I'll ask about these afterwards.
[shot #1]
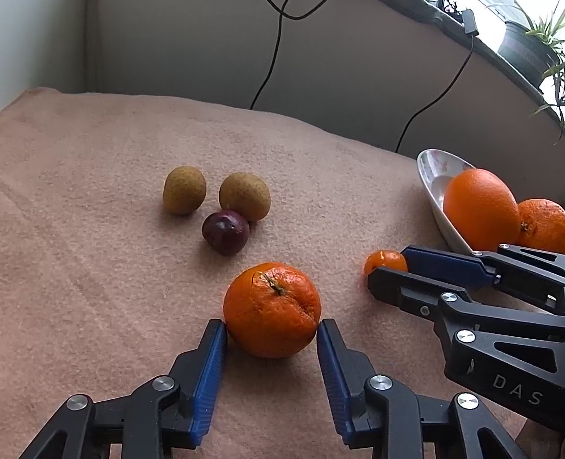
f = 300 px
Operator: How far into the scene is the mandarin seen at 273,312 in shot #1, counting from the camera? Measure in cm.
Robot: 10.6
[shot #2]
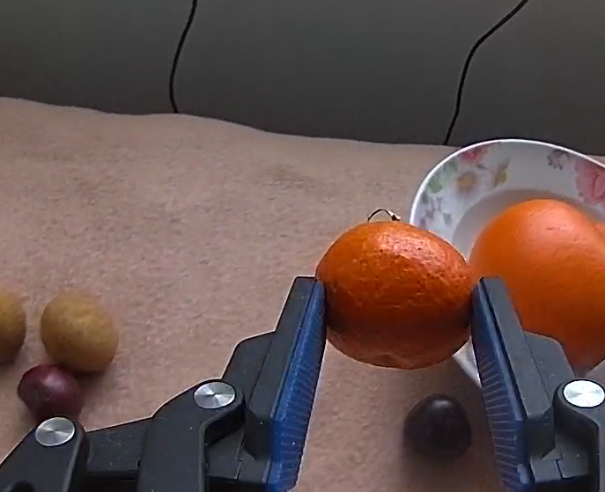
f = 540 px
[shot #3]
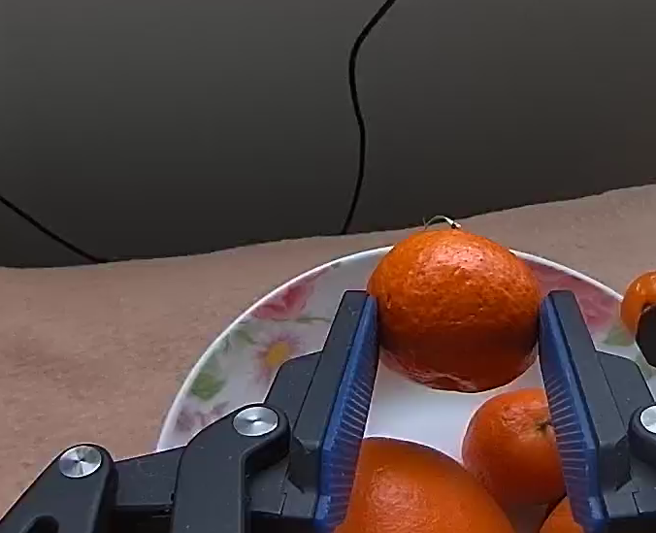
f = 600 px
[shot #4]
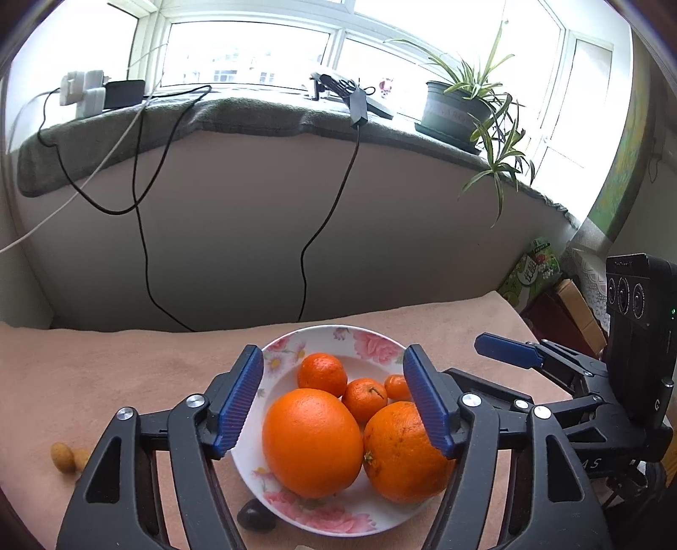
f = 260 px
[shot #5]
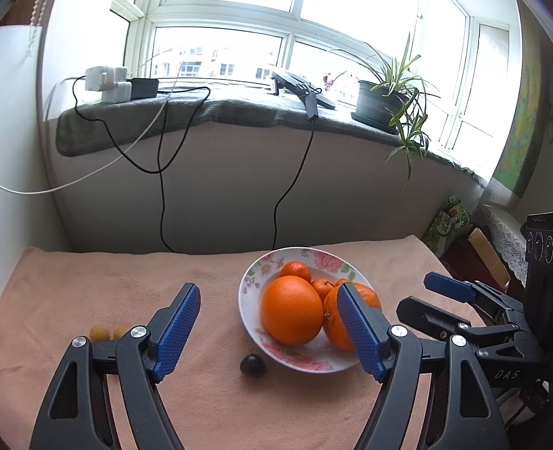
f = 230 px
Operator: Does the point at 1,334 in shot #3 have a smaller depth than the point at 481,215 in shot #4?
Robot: Yes
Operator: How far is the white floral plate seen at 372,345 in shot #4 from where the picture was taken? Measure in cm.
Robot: 23.2
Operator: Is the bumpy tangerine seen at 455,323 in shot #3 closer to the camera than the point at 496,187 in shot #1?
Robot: Yes
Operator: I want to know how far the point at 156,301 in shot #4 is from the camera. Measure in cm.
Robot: 33.5
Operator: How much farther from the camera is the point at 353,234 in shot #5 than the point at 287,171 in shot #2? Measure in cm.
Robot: 34.5
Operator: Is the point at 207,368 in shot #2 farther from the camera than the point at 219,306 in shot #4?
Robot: No
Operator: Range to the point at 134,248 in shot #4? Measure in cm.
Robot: 27.0
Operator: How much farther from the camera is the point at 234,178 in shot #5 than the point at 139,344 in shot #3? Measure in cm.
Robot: 20.7
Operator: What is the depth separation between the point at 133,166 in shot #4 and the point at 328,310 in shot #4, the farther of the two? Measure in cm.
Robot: 28.5
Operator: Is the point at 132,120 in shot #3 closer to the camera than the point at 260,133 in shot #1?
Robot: No
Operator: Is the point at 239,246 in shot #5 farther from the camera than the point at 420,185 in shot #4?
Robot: Yes
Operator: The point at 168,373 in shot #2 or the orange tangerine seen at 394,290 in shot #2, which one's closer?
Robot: orange tangerine seen at 394,290 in shot #2
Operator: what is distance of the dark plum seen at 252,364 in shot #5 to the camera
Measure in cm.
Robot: 18.3
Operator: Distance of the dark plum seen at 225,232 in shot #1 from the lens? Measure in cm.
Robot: 14.2
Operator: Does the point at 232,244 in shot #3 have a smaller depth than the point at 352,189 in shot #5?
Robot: Yes
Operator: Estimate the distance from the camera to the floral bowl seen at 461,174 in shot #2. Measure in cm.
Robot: 25.7
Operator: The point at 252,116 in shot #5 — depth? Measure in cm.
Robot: 34.9
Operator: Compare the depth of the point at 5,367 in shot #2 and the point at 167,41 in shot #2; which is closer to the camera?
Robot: point at 5,367 in shot #2
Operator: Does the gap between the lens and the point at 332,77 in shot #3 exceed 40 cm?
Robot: No
